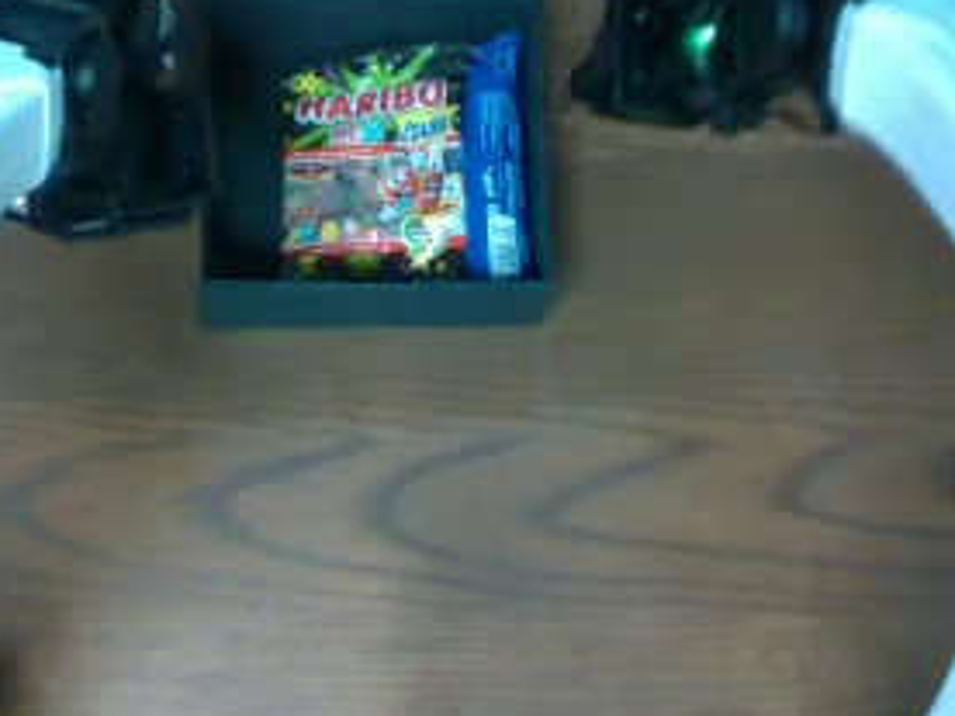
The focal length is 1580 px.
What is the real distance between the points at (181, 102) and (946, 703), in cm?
45.2
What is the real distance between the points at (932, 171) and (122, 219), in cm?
40.2
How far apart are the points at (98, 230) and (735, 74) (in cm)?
33.1
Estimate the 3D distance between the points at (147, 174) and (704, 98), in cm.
28.2
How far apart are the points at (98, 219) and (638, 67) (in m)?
0.285
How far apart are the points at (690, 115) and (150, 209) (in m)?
0.282
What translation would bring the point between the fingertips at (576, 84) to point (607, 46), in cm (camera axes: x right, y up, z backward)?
1.1, 1.7, 4.0
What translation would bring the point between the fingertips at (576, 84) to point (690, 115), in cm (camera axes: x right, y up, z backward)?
4.6, -2.5, 8.8
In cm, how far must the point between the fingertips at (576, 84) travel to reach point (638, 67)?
10.6
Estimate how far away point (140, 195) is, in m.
0.802
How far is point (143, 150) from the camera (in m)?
0.780
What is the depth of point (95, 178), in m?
0.761
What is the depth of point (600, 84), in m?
0.811
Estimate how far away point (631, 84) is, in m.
0.798
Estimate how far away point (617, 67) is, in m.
0.794
